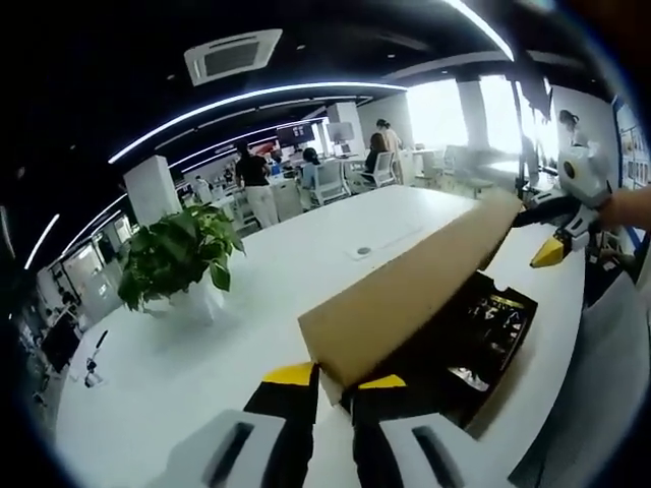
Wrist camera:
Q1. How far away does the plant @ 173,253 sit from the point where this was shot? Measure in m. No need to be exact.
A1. 0.3

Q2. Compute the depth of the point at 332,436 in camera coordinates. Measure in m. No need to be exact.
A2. 0.2

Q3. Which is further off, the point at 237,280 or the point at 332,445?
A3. point at 237,280

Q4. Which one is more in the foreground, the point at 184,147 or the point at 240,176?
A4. point at 240,176

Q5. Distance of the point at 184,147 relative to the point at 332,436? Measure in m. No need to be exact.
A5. 6.8

